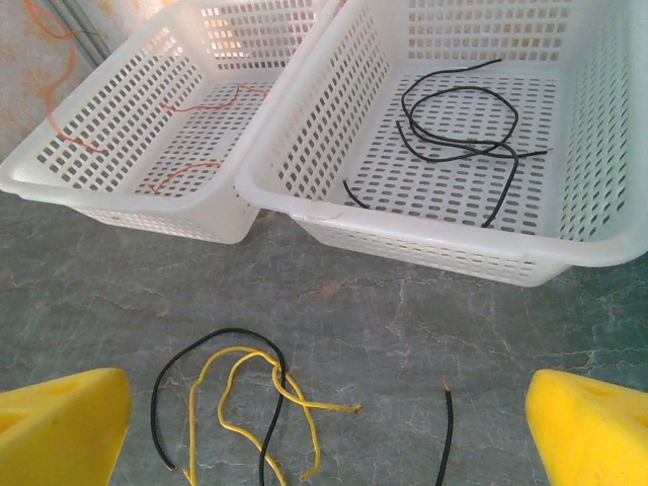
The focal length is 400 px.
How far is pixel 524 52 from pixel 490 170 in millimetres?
167

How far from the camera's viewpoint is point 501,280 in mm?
299

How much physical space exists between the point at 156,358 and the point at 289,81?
10.44 inches

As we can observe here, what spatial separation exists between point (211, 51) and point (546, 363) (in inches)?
21.79

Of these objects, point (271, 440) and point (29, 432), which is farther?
point (271, 440)

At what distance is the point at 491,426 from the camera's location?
0.26m

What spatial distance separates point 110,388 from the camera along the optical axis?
8.6 centimetres

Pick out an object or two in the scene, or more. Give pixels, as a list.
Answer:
- yellow cable (221, 411)
- black cable (215, 335)

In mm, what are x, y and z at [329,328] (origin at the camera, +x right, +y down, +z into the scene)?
(1, 72, 319)

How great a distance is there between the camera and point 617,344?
266 mm

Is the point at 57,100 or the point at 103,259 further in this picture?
the point at 57,100

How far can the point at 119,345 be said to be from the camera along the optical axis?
0.35 meters

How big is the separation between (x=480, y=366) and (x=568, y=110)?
26.8 centimetres

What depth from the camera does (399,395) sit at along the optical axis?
27.8 cm

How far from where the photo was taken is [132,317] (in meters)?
0.37

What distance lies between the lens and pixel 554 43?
41.4 centimetres

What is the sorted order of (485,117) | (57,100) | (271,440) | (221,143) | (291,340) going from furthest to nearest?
(57,100) → (221,143) → (485,117) → (291,340) → (271,440)

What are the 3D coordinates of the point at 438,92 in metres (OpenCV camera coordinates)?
(0.125, -0.166, 0.444)
